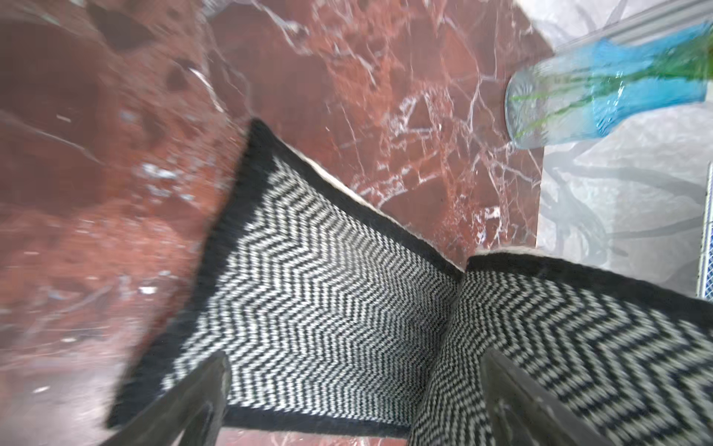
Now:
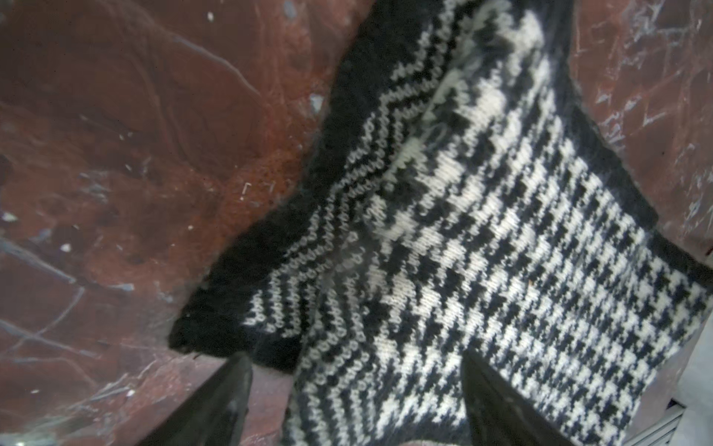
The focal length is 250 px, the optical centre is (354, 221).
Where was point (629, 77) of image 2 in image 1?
[399, 155]
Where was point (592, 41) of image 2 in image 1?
[364, 135]
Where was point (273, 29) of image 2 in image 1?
[114, 126]
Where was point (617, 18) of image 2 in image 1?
[379, 123]
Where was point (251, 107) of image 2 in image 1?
[94, 171]
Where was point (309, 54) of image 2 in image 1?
[143, 140]
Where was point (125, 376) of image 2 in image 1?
out of view
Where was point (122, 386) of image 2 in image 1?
out of view
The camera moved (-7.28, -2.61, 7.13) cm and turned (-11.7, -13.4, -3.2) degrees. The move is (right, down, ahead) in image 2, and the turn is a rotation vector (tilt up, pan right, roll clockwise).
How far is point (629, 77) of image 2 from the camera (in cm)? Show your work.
Match in image 1: (399, 155)
Lens distortion: small, but non-square pixels can throw off triangulation
Depth ≈ 17.3 cm
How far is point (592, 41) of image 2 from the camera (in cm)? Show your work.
Match in image 1: (364, 135)
Lens distortion: small, but non-square pixels can throw off triangulation
Depth ≈ 15.1 cm
